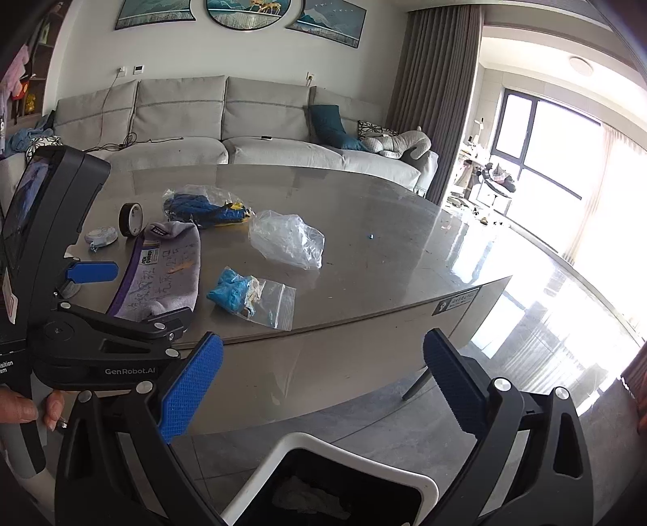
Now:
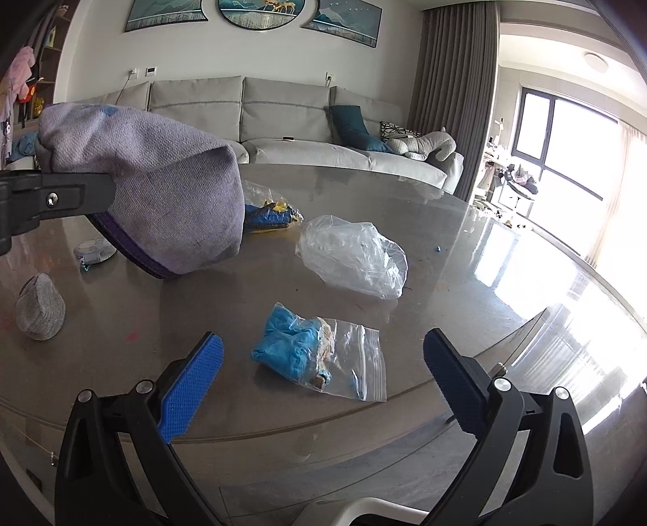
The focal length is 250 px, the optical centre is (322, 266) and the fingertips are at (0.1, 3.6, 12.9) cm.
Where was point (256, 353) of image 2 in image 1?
[209, 293]
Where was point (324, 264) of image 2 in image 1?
[264, 245]
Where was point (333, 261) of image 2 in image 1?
[269, 242]
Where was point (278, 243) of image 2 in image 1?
[236, 234]
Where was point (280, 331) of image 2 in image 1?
[226, 282]
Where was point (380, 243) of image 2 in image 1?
[303, 229]
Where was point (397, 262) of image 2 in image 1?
[317, 243]
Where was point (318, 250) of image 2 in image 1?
[260, 235]
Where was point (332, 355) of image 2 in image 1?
[258, 299]
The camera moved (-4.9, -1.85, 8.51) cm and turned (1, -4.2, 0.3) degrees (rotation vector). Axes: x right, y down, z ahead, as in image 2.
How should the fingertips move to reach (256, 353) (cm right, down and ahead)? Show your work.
Match in image 1: (209, 293)
Lens distortion: small
Without the rotation = (209, 293) rotated by (-1, 4.2, -0.3) degrees = (230, 297)
Parallax in y = 297 - 353 = -56 px
Pixels from centre = 297 - 266 = 31 px
Depth = (focal length · move down - pixels from centre · move ahead) / parallax = (250 · (-1.85) - 31 · 8.51) / (-56) = (-462.5 - 263.81) / (-56) = -726.31 / (-56) = 13.0 cm
Right of the camera ≈ -3.7 cm
Down from the camera ≈ 4.9 cm
From the fingertips = (right, down, depth) - fingertips = (-3.7, 4.9, 13.0) - (0.1, 3.6, 12.9) = (-3.8, 1.3, 0.1) cm
Between the fingers? maybe
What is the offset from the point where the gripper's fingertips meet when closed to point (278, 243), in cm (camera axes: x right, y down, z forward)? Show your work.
Match in image 1: (236, 234)
Lens distortion: too large to triangulate
Depth ≈ 26.6 cm
Right of the camera = (x - centre x) · depth / focal length = (278 - 322) · 26.6 / 250 = -4.7 cm
Down from the camera = (y - centre y) · depth / focal length = (243 - 266) · 26.6 / 250 = -2.4 cm
From the fingertips = (right, down, depth) - fingertips = (-4.7, -2.4, 26.6) - (0.1, 3.6, 12.9) = (-4.8, -6.0, 13.7) cm
Between the fingers? no
